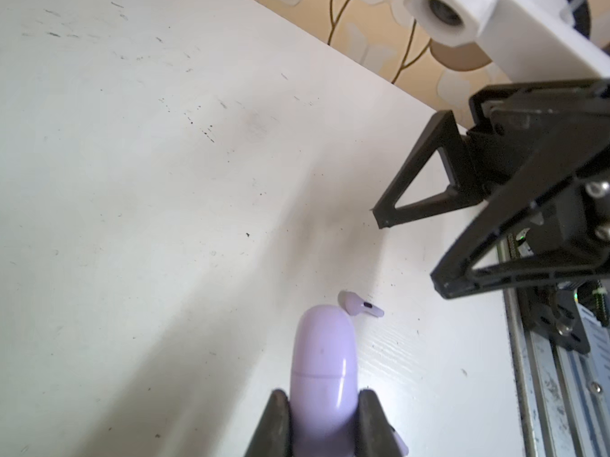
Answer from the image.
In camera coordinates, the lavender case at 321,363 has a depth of 0.08 metres.
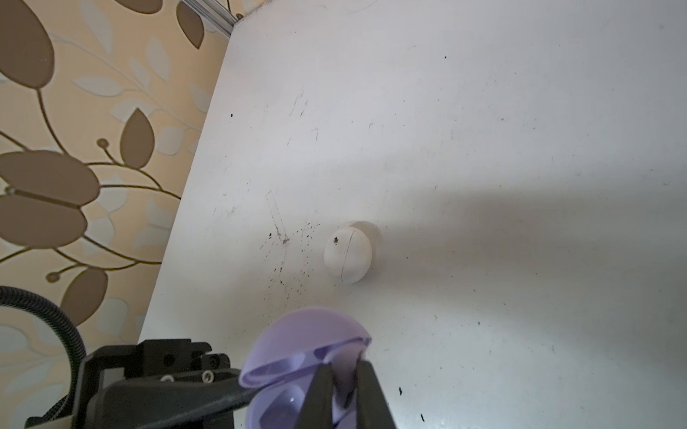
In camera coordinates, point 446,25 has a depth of 0.29 metres.
